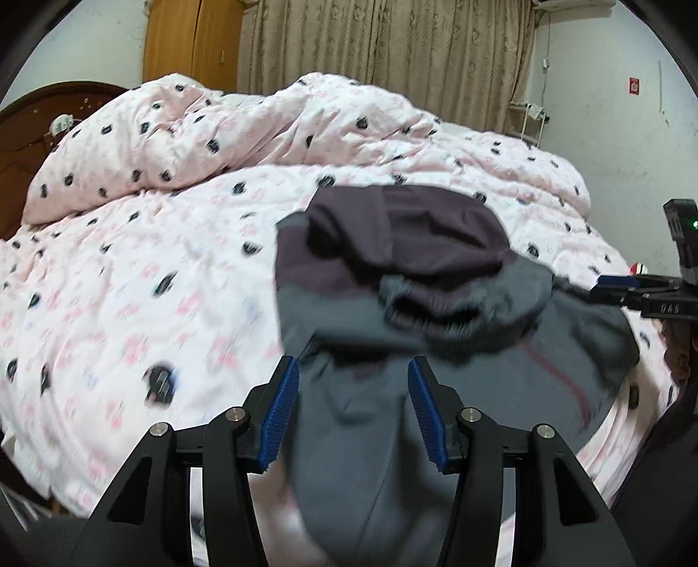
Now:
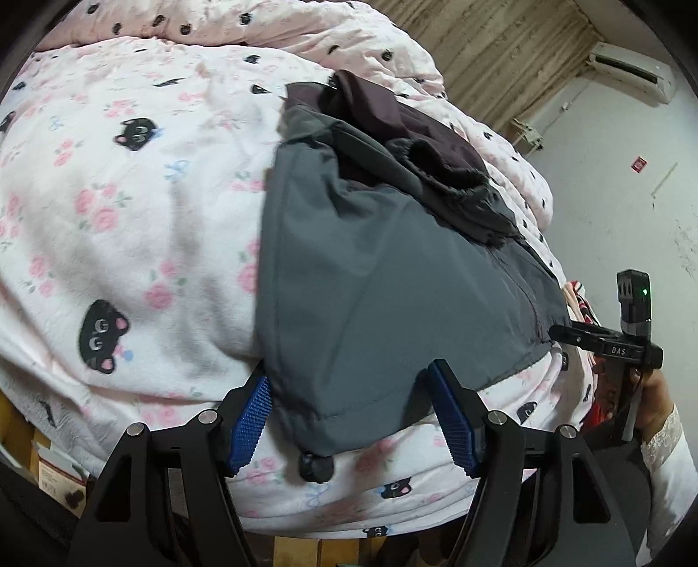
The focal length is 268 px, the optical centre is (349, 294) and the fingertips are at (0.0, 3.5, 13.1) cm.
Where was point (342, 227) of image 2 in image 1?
[349, 453]
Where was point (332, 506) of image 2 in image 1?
out of view
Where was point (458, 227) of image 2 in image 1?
[481, 347]
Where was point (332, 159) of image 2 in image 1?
[327, 367]
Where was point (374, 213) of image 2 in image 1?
[377, 417]
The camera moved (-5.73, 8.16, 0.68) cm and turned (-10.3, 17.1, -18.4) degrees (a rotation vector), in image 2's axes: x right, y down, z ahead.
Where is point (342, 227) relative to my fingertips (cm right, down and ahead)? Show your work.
Match in image 1: (349, 453)
Lens distortion: too large to triangulate
Estimated depth ≈ 12.2 cm
Right of the camera = (x - centre x) · depth / focal length = (342 - 349) · 12.2 / 268 = -0.3 cm
Down from the camera = (y - centre y) · depth / focal length = (227 - 294) · 12.2 / 268 = -3.0 cm
From the fingertips = (right, down, depth) - fingertips = (-0.3, -3.0, 12.2) - (0.0, 3.5, 13.1) = (-0.3, -6.5, -0.9) cm
Between the fingers? no
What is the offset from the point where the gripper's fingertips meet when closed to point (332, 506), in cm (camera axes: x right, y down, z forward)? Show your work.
Match in image 1: out of view, so can't triangulate
Estimated depth ≈ 11.5 cm
Right of the camera ≈ -0.9 cm
Down from the camera ≈ 11.9 cm
From the fingertips = (right, down, depth) - fingertips = (-0.9, 11.9, 11.5) - (0.0, 3.5, 13.1) = (-0.9, 8.4, -1.6) cm
Between the fingers? no
